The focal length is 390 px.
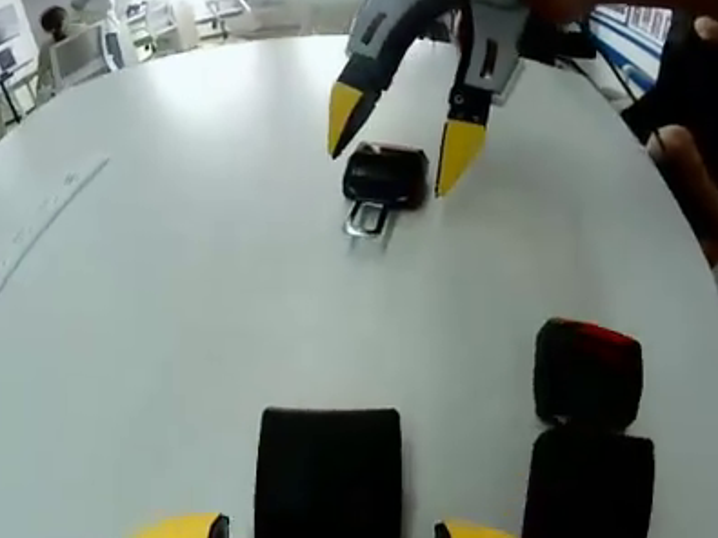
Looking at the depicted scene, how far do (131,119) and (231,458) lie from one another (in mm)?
432

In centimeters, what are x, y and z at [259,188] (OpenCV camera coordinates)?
(-6.9, -5.9, 26.2)

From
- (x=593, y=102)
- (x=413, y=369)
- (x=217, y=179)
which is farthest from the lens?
(x=593, y=102)

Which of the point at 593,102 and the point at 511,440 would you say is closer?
the point at 511,440

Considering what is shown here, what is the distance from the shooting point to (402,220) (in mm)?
236

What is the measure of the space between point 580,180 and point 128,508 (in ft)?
1.228

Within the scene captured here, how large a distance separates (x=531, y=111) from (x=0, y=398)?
1.719 ft

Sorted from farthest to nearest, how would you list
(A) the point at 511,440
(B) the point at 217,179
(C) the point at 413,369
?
1. (B) the point at 217,179
2. (C) the point at 413,369
3. (A) the point at 511,440

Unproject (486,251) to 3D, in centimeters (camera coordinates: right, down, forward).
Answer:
(7.5, -1.2, 21.9)

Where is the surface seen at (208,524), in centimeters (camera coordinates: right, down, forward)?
(-4.0, 6.8, 8.1)

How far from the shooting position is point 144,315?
18.9 centimetres

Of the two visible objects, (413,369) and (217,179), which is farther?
(217,179)

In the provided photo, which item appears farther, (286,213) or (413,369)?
(286,213)

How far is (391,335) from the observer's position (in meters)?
0.181

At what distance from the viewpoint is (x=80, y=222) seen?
0.830 feet

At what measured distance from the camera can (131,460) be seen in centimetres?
13.4

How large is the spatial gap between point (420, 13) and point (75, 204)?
31.3 cm

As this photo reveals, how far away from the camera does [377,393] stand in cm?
16.0

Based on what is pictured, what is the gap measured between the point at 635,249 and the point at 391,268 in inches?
7.35

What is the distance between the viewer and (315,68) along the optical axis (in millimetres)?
449

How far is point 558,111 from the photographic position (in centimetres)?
38.1

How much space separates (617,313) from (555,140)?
0.670ft

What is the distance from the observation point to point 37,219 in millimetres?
267
